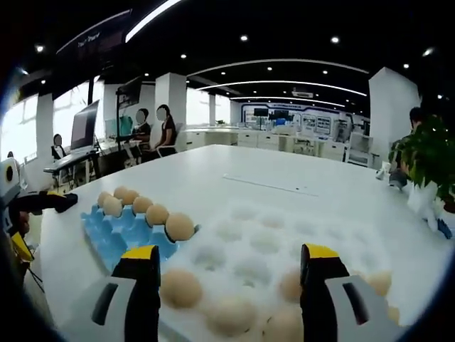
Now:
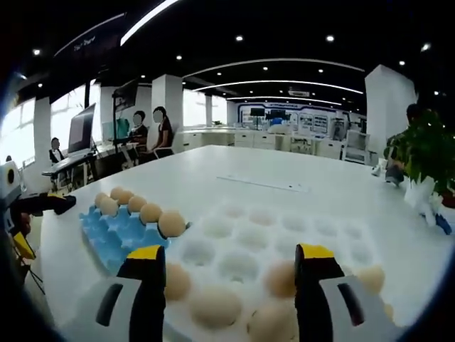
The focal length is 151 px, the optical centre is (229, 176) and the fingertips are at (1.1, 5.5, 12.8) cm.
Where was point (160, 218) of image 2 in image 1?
[167, 220]
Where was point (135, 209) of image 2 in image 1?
[140, 210]
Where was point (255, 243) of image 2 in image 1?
[266, 247]
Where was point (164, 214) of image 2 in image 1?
[171, 216]
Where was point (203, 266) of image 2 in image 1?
[214, 270]
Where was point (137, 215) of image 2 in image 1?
[143, 216]
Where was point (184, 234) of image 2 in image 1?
[193, 238]
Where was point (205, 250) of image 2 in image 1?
[214, 254]
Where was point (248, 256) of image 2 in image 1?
[259, 260]
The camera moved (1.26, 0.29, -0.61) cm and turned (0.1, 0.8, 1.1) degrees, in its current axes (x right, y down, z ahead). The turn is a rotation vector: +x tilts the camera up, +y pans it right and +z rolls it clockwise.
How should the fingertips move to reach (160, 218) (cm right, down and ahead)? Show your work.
Same point in image 1: (167, 220)
Lens distortion: small
Without the rotation = (167, 220) rotated by (-0.1, -0.8, -1.1) degrees = (165, 222)
Disparity in x = 165 − 160 = 5 px, too small to triangulate
Estimated depth ≈ 20.1 cm
Right of the camera ≈ -10.4 cm
Down from the camera ≈ 6.2 cm
From the fingertips = (right, down, depth) − fingertips = (-10.4, 6.2, 20.1) − (1.1, 5.5, 12.8) = (-11.5, 0.7, 7.3) cm
Is that point where the fingertips would close? no
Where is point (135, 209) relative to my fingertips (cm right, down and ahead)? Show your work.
Same point in image 1: (140, 210)
Lens distortion: too large to triangulate
Estimated depth ≈ 21.9 cm
Right of the camera ≈ -16.4 cm
Down from the camera ≈ 5.7 cm
From the fingertips = (right, down, depth) − fingertips = (-16.4, 5.7, 21.9) − (1.1, 5.5, 12.8) = (-17.5, 0.2, 9.1) cm
Is that point where the fingertips would close? no
